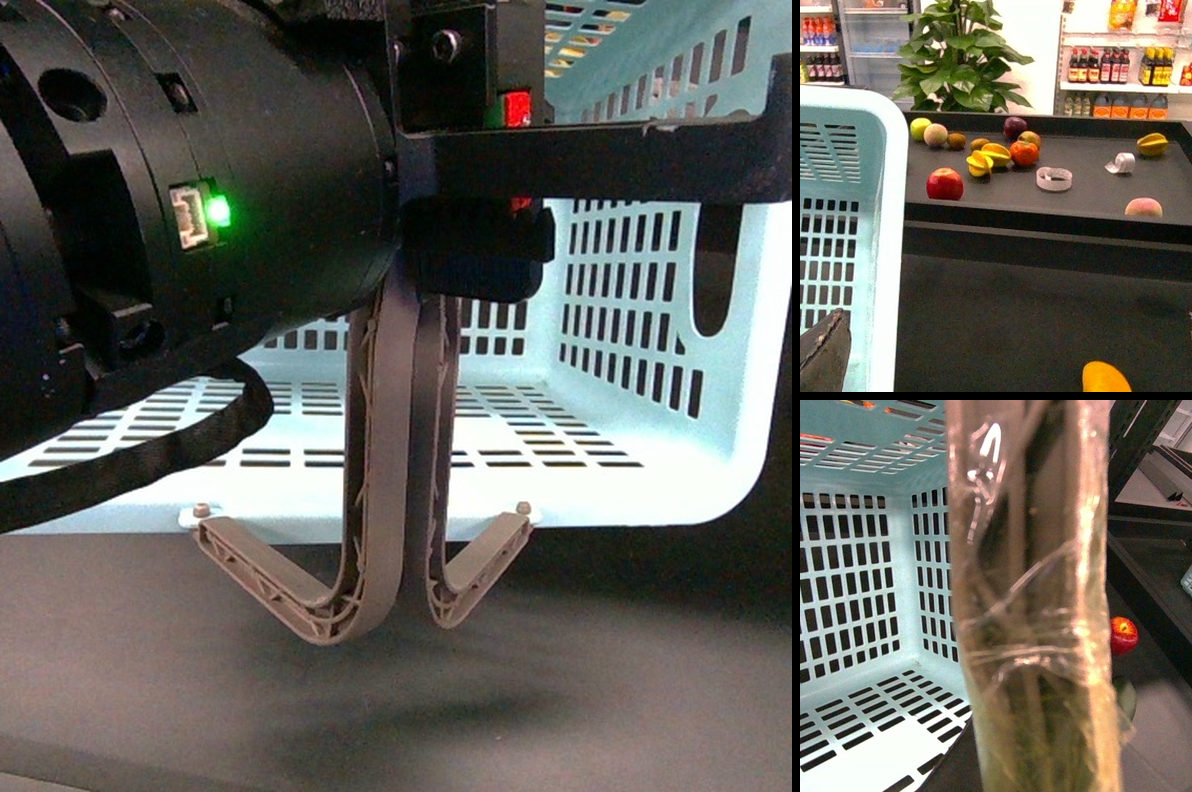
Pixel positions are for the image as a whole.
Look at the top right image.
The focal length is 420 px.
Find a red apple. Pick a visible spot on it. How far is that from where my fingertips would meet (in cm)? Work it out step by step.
Where the fingertips would meet: at (1010, 317), depth ≈ 10.0 cm
Red apple: at (946, 184), depth ≈ 104.4 cm
Ahead = object depth - fingertip depth = 104.4 - 10.0 = 94.4 cm
Right of the fingertips ≈ -8.3 cm
Down from the fingertips ≈ -12.0 cm
Distance = √(ahead² + right² + down²) = √(94.4² + (-8.3)² + (-12.0)²) = 95.5 cm
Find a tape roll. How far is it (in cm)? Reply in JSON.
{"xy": [1055, 180], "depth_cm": 114.9}
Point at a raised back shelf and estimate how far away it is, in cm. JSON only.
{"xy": [1082, 191], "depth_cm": 112.1}
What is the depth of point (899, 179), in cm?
29.1
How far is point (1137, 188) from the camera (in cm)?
112.8
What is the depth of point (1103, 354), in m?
0.640
